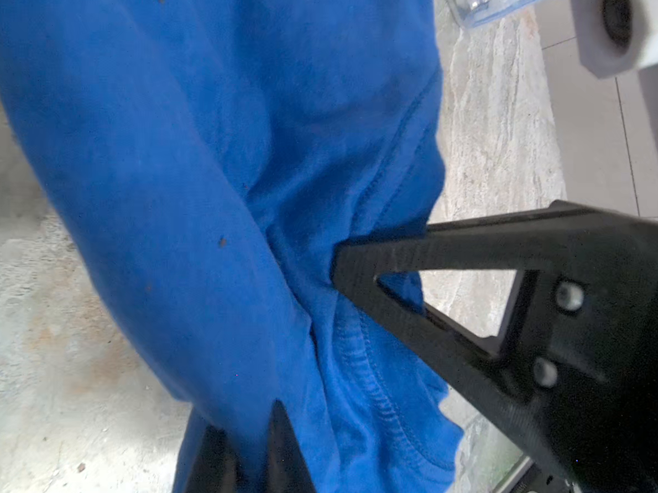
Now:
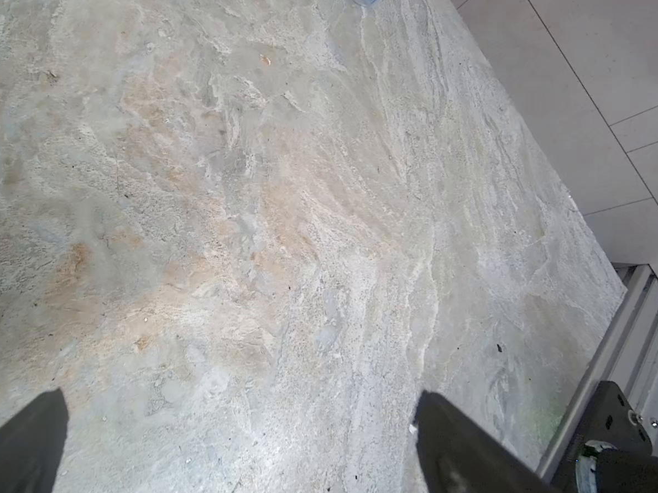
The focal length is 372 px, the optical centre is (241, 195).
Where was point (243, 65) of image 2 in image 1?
hidden
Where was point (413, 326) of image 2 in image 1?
hidden
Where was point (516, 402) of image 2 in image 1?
[482, 444]
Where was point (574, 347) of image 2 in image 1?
hidden
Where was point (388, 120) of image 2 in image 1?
[452, 156]
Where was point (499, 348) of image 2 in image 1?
hidden
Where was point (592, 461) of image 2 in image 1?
out of view
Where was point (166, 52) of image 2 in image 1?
hidden
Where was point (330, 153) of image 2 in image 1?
hidden
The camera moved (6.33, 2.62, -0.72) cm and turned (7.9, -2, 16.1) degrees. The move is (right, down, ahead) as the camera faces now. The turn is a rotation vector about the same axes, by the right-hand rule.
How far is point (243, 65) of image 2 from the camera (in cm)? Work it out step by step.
Match in image 1: hidden, so can't triangulate
Depth ≈ 31.9 cm
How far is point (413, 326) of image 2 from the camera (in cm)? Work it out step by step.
Match in image 1: hidden, so can't triangulate
Depth ≈ 30.8 cm
